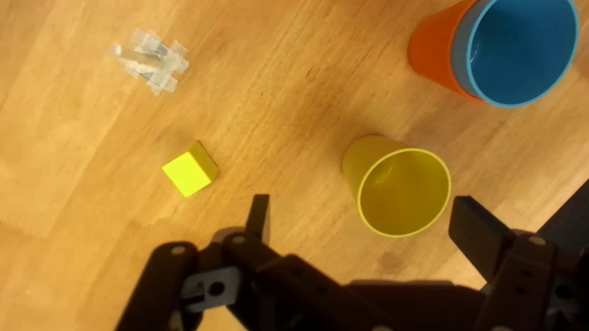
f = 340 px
Edge to edge, how wide is the yellow block seen at <191, 170>?
Answer: about 41 mm
The yellow cup seen at <400, 193> is how far from the camera?
Answer: about 323 mm
How far is the yellow block seen at <191, 170> from me, looking through this camera?
Answer: about 291 mm
